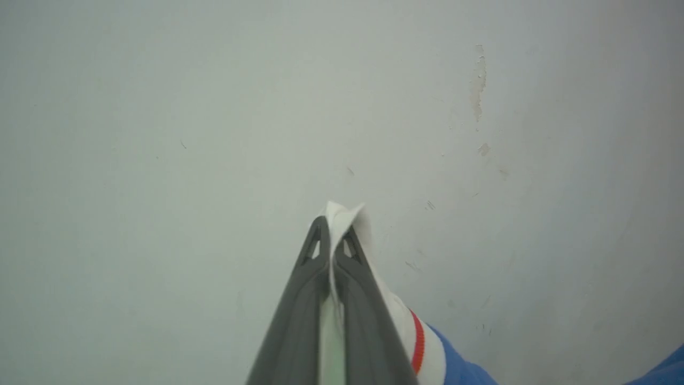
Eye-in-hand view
Not the pixel distance, the real one: how far is the point at 520,338 from the pale wall at 214,134?
[A] 360 mm [B] 554 mm
-> B
The pale wall at 214,134 or the point at 520,338, farther from camera?
[A] the point at 520,338 [B] the pale wall at 214,134
-> A
Give me the depth of the point at 182,224.
[A] 1288 mm [B] 658 mm [C] 172 mm [D] 337 mm
-> D
I need the actual distance from the point at 182,224 to the point at 316,166, not the on-screen one.
[A] 390 mm [B] 186 mm
-> B
The point at 563,211 — depth?
[A] 2168 mm [B] 1201 mm [C] 368 mm [D] 665 mm
-> C
From this vantage point, how far off is the point at 618,294?
[A] 1532 mm [B] 797 mm [C] 414 mm [D] 215 mm
-> C
I'd like to know the distance between the point at 88,308 and the point at 528,116.
[A] 3070 mm [B] 1410 mm [C] 648 mm [D] 297 mm
-> C
Estimate the distance between the camera and the point at 88,308.
[A] 1397 mm [B] 710 mm [C] 360 mm
-> C
